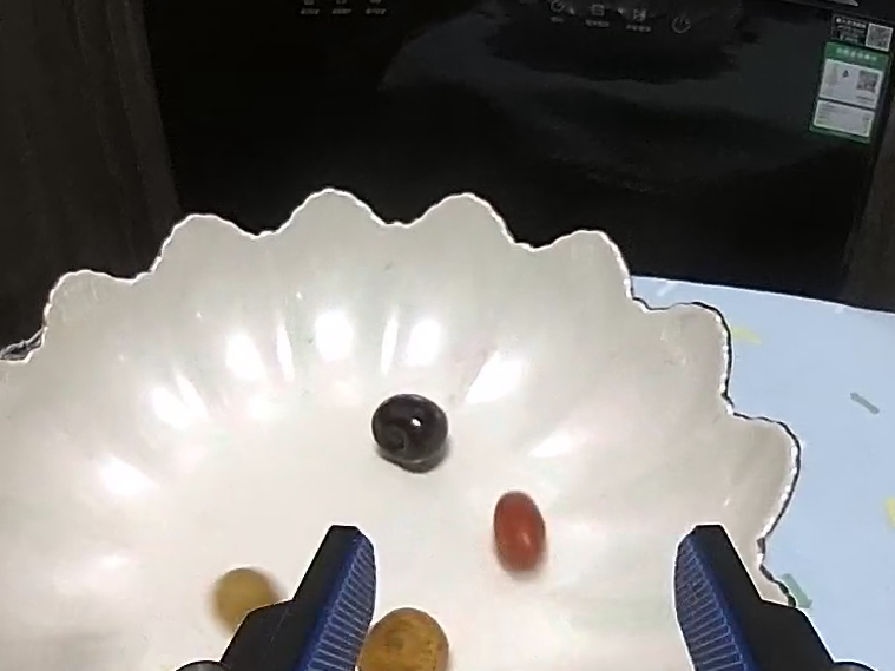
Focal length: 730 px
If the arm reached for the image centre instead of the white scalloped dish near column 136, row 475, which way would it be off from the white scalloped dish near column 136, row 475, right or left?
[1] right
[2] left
1
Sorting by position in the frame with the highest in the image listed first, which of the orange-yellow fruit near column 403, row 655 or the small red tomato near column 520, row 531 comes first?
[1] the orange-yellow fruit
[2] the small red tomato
2
